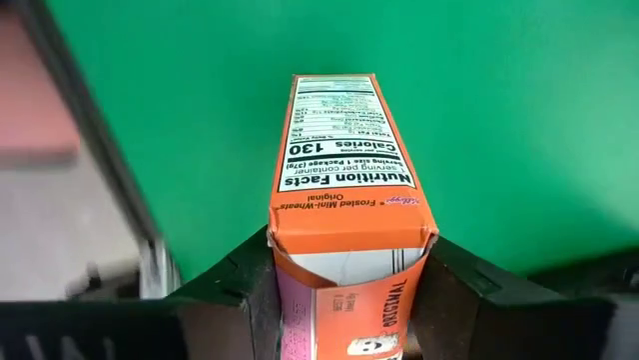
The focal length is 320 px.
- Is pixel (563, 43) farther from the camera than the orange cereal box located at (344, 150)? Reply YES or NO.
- YES.
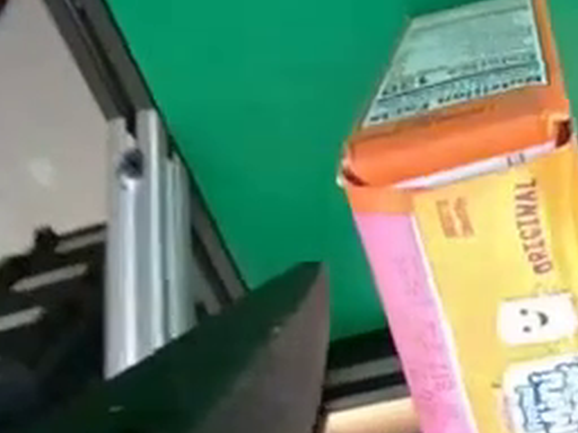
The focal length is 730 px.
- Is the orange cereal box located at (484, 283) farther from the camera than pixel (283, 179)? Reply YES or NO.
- NO.
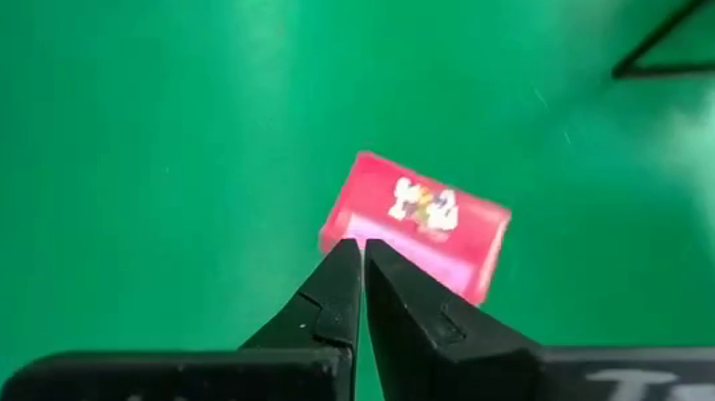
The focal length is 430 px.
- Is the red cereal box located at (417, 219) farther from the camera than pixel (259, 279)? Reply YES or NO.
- NO.
